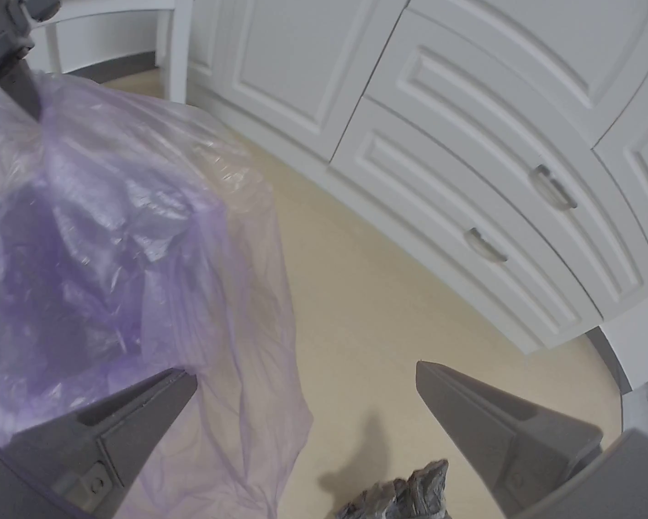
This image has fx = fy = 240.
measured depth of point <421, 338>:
0.48m
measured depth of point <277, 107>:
0.51m
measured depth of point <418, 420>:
0.37m
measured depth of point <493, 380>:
0.49m
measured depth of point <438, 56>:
0.30m
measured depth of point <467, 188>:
0.42m
